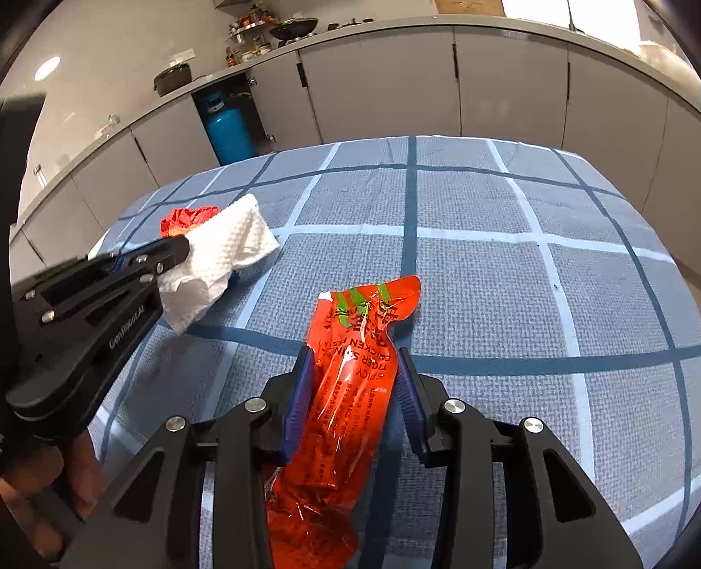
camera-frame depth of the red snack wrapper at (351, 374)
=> 11.2 cm
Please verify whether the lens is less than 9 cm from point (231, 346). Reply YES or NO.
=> NO
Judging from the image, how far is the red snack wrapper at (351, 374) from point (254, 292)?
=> 11.1 cm
